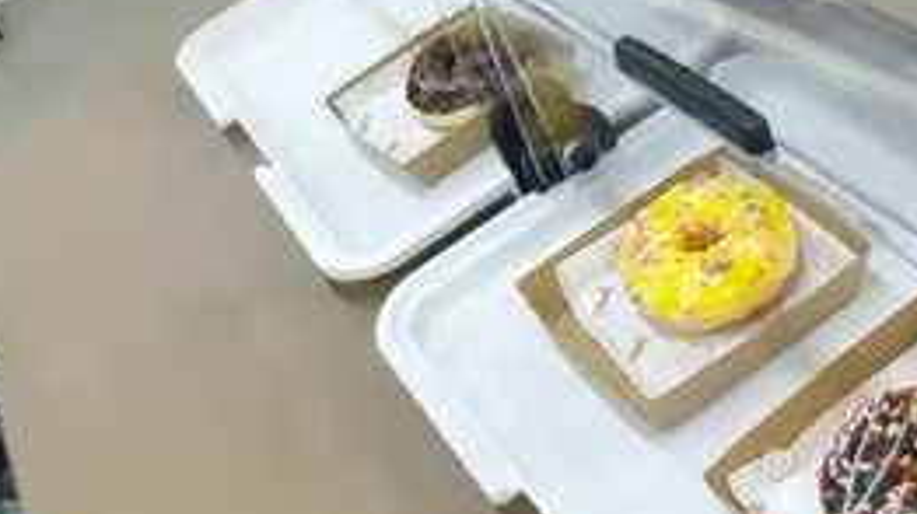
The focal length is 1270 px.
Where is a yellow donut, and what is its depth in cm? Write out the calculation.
Position in the image: (712, 253)
Edges: (629, 280), (791, 225)
Size in pixels = √((791 − 629)² + (280 − 225)²) = 171 px
Actual size ≈ 8.8 cm
Distance from the camera = focal length × actual size ÷ size in pixels = 1270 × 8.8 ÷ 171 = 65.4 cm
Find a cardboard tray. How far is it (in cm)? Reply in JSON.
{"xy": [789, 323], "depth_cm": 60.0}
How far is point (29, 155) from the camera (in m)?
1.10
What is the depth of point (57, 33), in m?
3.49
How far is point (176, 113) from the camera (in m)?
1.04
